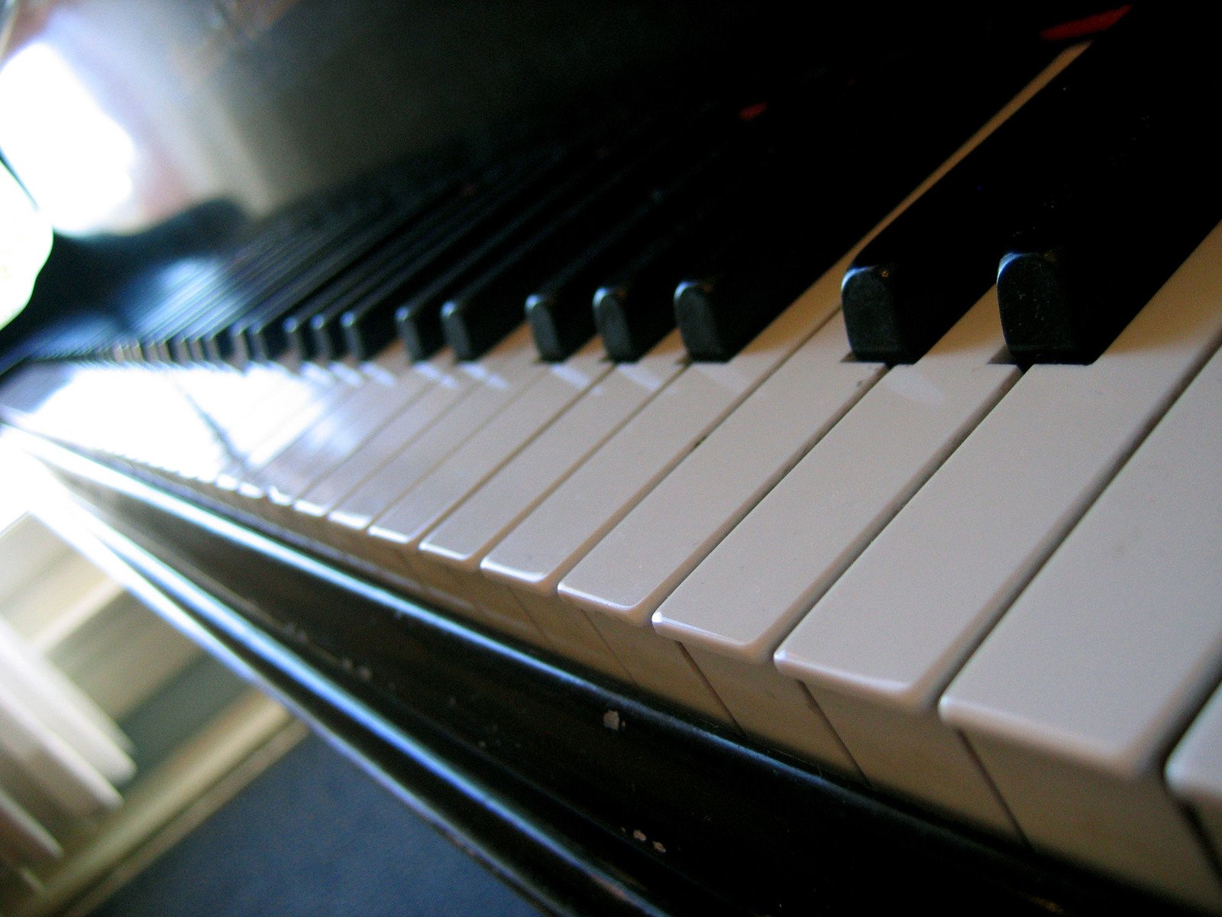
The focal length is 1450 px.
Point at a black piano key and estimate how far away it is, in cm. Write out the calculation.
Pixel: (840, 186)
Opposite edges: (682, 333), (1019, 43)
Span in pixels = √((1019 − 682)² + (333 − 43)²) = 445 px
True span ≈ 7.1 cm
Distance = focal length × true span ÷ span in pixels = 1450 × 7.1 ÷ 445 = 23.1 cm
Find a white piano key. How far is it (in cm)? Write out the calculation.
Pixel: (830, 532)
Opposite edges: (724, 701), (991, 293)
Span in pixels = √((991 − 724)² + (701 − 293)²) = 488 px
True span ≈ 5.9 cm
Distance = focal length × true span ÷ span in pixels = 1450 × 5.9 ÷ 488 = 17.5 cm
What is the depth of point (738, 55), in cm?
28.2
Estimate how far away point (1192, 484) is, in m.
0.150
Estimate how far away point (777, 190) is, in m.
0.238
